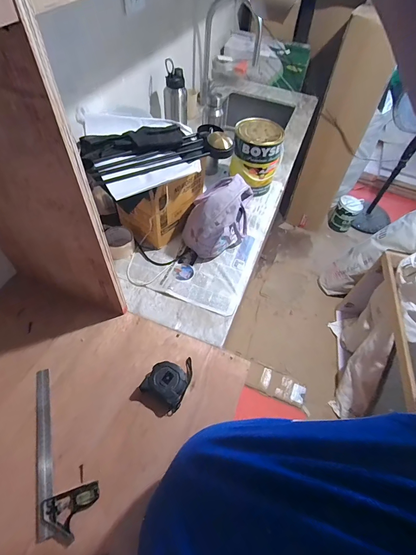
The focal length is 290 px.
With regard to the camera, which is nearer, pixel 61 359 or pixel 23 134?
pixel 23 134

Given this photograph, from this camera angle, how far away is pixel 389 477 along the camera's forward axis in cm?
18.7

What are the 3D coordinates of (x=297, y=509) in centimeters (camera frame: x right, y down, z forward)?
(6.6, 17.0, 21.6)

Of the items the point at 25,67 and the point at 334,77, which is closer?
the point at 25,67

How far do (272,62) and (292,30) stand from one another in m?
0.341

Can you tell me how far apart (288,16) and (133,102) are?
1273mm

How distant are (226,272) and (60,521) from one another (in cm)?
64.2

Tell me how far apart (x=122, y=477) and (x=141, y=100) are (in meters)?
1.211

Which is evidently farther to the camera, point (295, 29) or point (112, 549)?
point (295, 29)

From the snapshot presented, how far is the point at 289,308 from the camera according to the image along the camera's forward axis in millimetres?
1849

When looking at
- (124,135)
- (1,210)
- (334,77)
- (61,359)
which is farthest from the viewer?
(334,77)

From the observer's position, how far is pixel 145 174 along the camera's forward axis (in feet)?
2.360

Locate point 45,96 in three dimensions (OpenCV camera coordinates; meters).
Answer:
(-0.187, -0.207, 0.338)

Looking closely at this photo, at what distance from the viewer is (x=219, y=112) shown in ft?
3.202

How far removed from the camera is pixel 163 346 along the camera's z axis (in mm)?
721

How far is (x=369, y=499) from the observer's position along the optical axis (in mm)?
185

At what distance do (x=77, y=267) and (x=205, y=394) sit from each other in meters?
0.399

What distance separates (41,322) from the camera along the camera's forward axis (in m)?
0.723

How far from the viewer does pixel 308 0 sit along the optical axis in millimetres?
1580

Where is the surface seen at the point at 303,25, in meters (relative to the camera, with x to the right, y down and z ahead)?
(0.538, -1.420, 1.659)

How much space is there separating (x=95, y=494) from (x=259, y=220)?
837mm

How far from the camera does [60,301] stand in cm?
73.1

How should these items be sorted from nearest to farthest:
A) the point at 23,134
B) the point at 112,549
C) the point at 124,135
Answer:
1. the point at 23,134
2. the point at 112,549
3. the point at 124,135
